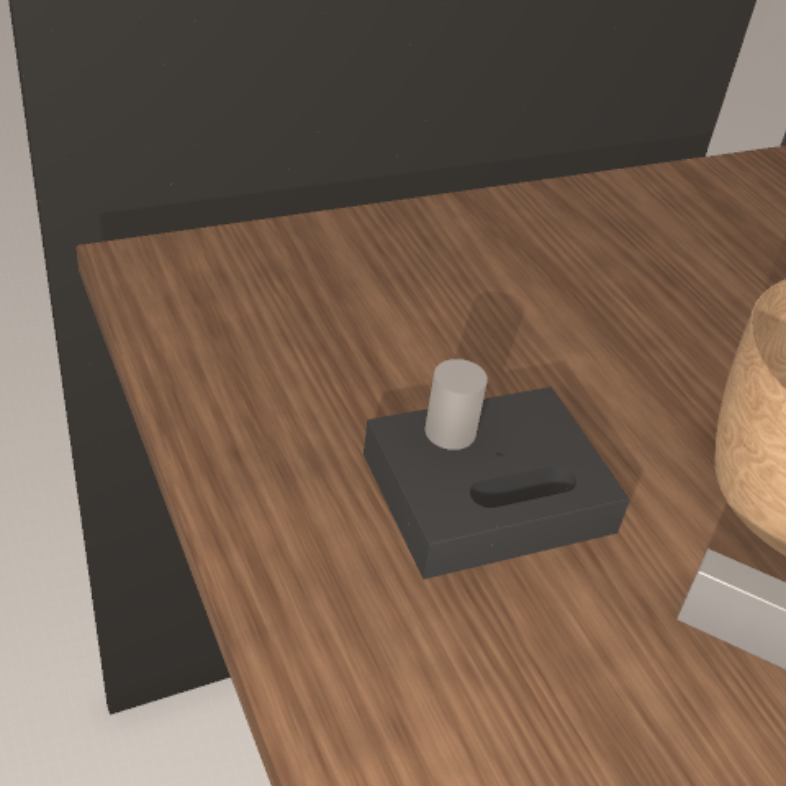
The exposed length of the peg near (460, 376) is 5.0 cm.
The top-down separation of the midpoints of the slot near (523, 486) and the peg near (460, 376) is 6.6 cm.
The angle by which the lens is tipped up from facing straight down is 49 deg.
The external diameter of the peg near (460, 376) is 3.5 cm.
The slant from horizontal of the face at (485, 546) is 90 deg.
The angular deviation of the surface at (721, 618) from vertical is 0 deg.
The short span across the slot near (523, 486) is 2.4 cm.
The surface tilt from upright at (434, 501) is 90 deg.
